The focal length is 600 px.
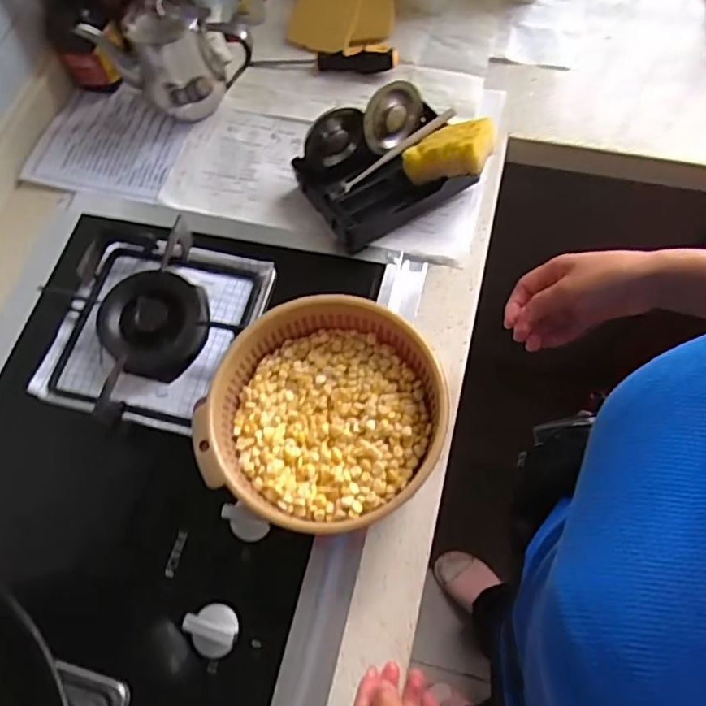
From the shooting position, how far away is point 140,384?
616mm

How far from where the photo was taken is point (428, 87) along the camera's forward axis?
0.786m

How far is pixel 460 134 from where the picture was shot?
64.6cm

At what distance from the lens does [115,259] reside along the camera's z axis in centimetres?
67.9

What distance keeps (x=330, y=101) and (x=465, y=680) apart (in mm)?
1087

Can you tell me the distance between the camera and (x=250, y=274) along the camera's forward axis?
0.663 meters

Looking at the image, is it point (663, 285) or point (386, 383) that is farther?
point (386, 383)

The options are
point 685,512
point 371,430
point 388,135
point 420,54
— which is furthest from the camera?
point 420,54

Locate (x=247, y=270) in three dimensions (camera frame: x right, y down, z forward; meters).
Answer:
(-0.117, -0.091, 0.664)

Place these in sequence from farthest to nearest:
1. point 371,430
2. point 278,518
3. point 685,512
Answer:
point 371,430
point 278,518
point 685,512

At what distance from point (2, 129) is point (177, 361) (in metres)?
0.396

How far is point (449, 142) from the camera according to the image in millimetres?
638

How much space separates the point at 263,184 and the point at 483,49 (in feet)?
1.163

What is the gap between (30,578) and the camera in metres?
0.696

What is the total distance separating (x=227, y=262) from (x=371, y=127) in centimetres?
22.7

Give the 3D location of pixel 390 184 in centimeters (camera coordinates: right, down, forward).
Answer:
(4.3, -19.7, 70.1)

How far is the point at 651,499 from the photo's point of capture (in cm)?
26.5

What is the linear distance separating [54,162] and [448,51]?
1.753 ft

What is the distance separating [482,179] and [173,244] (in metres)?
0.363

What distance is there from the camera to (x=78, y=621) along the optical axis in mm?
706

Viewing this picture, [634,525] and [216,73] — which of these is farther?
[216,73]

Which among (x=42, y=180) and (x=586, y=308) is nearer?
(x=586, y=308)

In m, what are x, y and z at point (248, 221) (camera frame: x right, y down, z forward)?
(-0.123, -0.155, 0.702)
